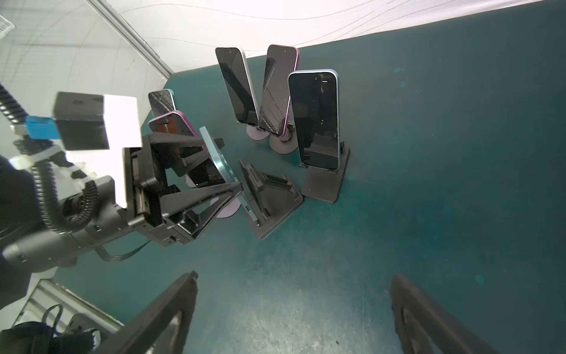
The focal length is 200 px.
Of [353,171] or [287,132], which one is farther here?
[287,132]

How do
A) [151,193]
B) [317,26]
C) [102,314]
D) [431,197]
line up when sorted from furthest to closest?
[317,26] → [102,314] → [431,197] → [151,193]

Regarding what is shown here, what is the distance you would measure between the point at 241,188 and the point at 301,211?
0.169 m

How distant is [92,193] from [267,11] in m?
0.560

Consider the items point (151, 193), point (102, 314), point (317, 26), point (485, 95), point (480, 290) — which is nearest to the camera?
point (151, 193)

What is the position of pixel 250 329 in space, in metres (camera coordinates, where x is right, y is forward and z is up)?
(-0.069, 0.315, -0.237)

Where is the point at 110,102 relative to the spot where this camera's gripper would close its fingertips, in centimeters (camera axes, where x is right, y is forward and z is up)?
(-13.5, 5.3, 9.8)

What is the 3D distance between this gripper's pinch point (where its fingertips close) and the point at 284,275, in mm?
264

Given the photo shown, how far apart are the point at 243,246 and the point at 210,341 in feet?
0.476

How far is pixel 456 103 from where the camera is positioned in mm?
358

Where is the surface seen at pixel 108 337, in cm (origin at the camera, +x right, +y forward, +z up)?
(-36.7, 39.1, -30.9)

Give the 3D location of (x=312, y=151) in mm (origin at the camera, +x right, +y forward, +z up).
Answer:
(32, 327, 29)

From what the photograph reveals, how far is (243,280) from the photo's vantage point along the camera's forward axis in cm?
35.2

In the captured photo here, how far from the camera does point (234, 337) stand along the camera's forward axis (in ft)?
1.043

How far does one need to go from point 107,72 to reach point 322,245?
84.7cm

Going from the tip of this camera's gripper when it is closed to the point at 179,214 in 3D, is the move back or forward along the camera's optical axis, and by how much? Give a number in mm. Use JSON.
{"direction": "forward", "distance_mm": 101}

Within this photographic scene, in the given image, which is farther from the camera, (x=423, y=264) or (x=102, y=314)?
(x=102, y=314)

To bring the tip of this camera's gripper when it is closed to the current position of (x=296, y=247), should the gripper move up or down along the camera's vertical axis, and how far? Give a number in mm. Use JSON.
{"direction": "down", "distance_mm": 74}

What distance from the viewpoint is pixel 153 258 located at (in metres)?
0.440

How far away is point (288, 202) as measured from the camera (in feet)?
1.247

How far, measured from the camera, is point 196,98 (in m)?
0.674

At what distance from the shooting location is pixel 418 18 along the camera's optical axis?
18.49 inches

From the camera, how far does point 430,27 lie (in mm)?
455

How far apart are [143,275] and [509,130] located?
72.8 cm

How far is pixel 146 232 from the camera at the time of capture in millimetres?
190

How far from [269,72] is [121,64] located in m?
0.660

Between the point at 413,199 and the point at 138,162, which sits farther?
the point at 413,199
